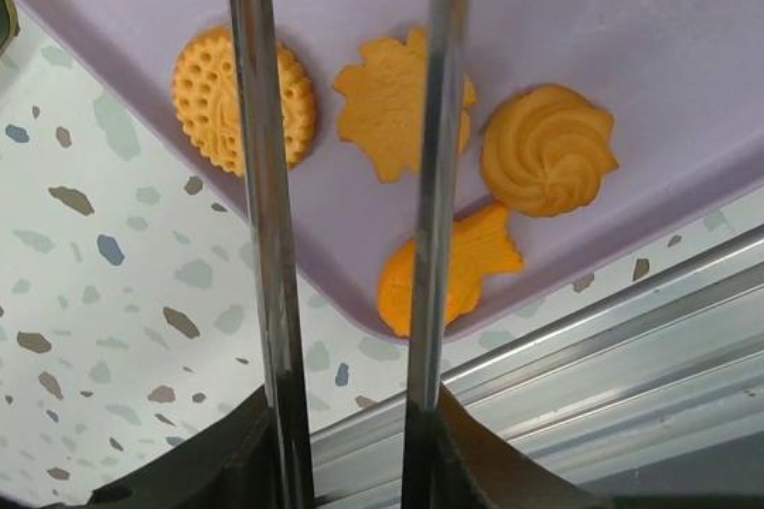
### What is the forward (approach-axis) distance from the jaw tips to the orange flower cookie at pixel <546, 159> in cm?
5.6 cm

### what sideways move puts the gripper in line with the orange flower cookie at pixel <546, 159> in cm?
right 5.5 cm

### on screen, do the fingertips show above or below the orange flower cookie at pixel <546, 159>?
below

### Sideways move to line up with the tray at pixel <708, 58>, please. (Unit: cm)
right 9.7 cm

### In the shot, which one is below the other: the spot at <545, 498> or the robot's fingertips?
the spot at <545, 498>

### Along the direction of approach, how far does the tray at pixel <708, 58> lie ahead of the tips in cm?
6.7 cm

